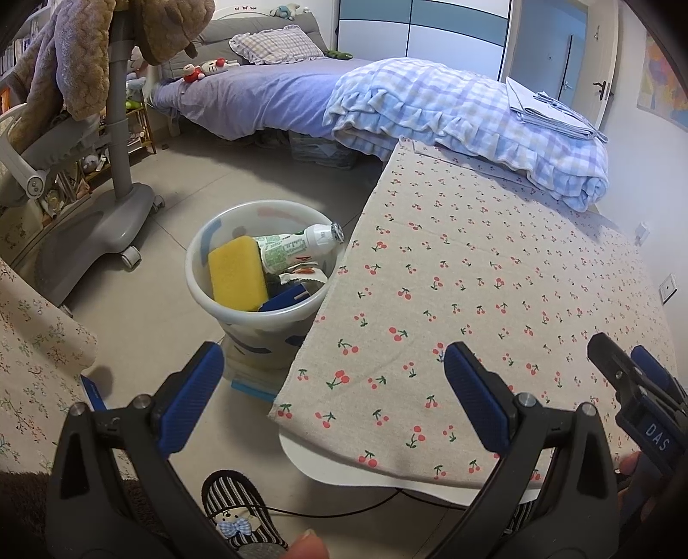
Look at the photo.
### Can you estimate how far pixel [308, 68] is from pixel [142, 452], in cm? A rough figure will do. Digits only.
121

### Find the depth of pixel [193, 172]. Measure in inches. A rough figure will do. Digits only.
40

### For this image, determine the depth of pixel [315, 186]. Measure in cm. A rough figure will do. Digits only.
94

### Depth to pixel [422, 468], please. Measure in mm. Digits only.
143

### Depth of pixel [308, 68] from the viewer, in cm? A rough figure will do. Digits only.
86

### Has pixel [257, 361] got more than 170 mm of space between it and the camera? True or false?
True.

